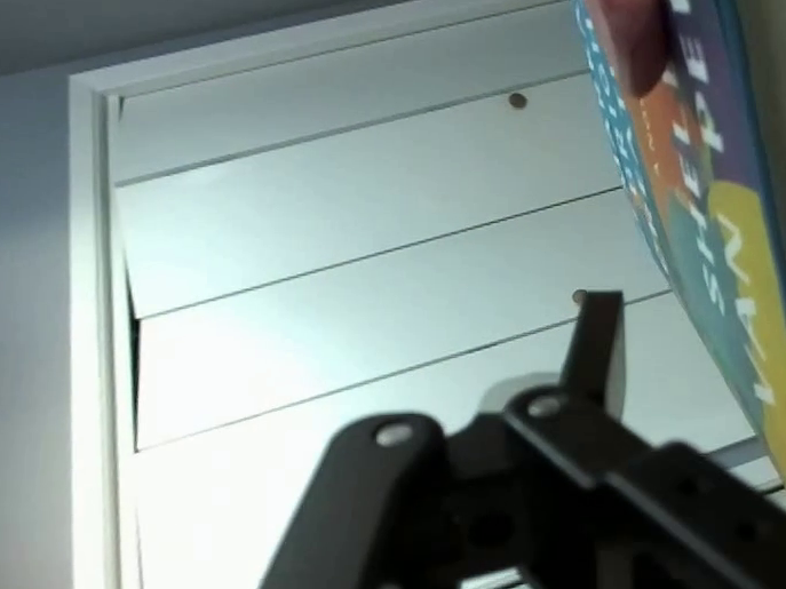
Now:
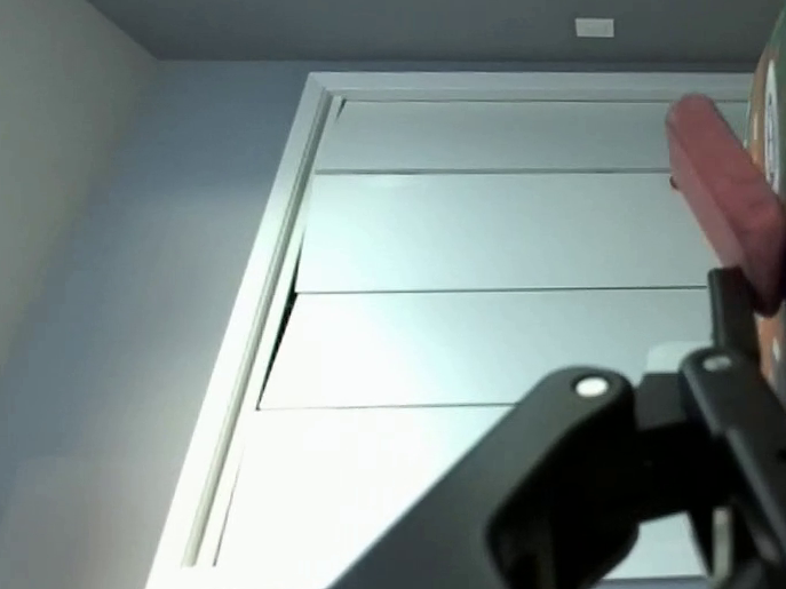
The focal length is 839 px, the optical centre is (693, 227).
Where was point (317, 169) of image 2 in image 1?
[115, 182]
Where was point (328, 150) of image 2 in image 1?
[121, 157]
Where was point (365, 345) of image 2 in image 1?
[234, 353]
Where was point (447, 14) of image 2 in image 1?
out of view
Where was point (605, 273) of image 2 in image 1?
[469, 212]
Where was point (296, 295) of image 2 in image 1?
[139, 322]
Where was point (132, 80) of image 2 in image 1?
out of view
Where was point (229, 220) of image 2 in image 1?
[29, 262]
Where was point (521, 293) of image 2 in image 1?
[386, 255]
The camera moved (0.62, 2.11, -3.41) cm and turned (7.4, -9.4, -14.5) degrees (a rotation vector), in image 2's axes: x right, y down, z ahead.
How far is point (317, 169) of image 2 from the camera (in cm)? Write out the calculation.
In image 1: (115, 182)
Lens distortion: small
Without the rotation = (115, 182) rotated by (-7.4, 9.4, 14.5) degrees = (315, 175)
Shift in y = 175 - 169 = 6 px, too small to triangulate
Depth ≈ 265.1 cm
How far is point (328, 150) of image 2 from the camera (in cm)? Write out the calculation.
In image 1: (121, 157)
Lens distortion: small
Without the rotation = (121, 157) rotated by (-7.4, 9.4, 14.5) degrees = (326, 155)
Shift in y = 155 - 150 = 5 px, too small to triangulate
Depth ≈ 270.2 cm
